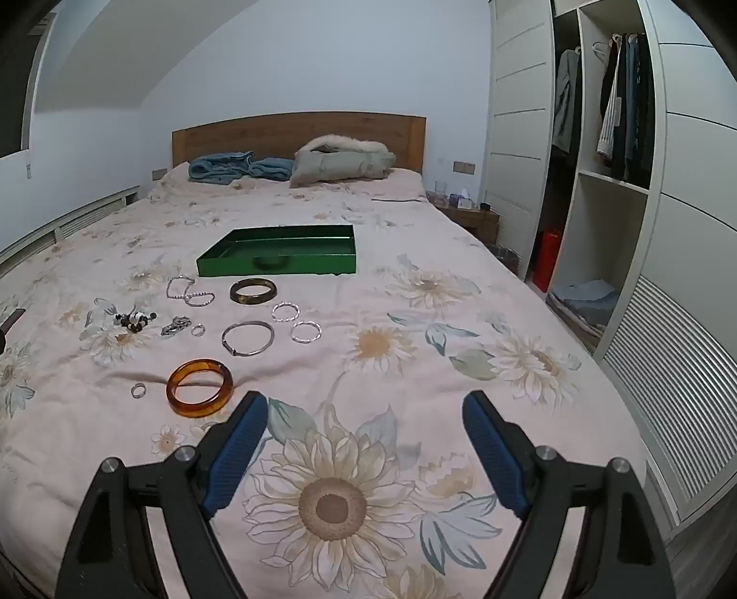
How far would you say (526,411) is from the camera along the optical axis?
242 mm

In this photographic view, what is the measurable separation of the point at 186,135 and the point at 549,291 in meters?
2.58

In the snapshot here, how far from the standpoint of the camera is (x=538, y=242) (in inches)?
55.06

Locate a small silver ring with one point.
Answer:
[139,389]

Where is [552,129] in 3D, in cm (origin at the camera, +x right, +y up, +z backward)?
(92.2, 86.7, -107.1)

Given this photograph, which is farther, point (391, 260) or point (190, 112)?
point (190, 112)

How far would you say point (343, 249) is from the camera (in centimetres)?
62.3

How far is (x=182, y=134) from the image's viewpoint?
1.60 m

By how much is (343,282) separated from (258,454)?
1.026ft

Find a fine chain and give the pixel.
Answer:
[190,291]

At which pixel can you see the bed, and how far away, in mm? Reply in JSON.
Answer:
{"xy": [464, 325], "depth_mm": 370}

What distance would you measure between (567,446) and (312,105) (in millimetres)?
2110

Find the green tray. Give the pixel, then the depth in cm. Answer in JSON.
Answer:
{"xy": [321, 266], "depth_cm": 49.5}

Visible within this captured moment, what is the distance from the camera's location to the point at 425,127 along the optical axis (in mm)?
1729

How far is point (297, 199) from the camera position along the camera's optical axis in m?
1.16

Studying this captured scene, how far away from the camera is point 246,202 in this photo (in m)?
1.14

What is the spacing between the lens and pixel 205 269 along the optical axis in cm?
47.5

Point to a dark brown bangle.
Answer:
[253,290]

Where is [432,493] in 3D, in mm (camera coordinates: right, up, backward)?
(50, -147, -183)

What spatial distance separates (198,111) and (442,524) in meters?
2.46

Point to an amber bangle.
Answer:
(199,387)

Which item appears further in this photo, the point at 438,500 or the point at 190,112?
the point at 190,112

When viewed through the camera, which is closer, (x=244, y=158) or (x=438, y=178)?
(x=244, y=158)
